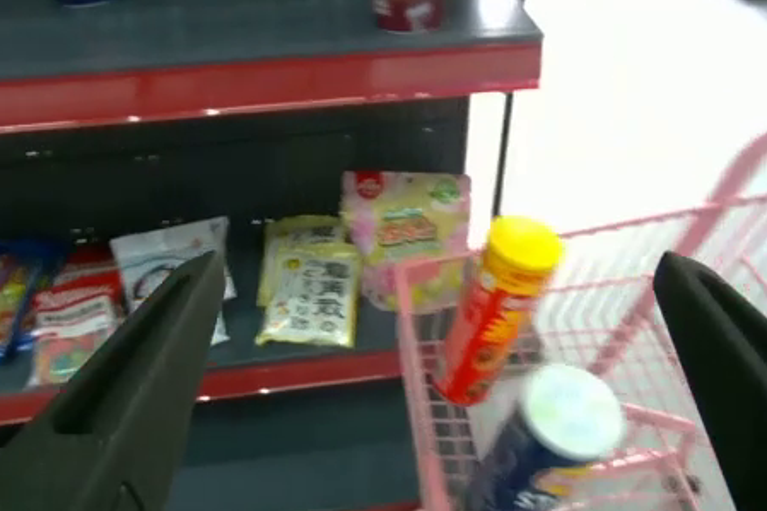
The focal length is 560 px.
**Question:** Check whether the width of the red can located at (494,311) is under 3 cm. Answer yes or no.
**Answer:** no

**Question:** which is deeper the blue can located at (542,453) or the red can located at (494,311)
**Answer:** the red can

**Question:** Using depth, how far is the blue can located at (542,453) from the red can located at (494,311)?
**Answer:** 6.8 in

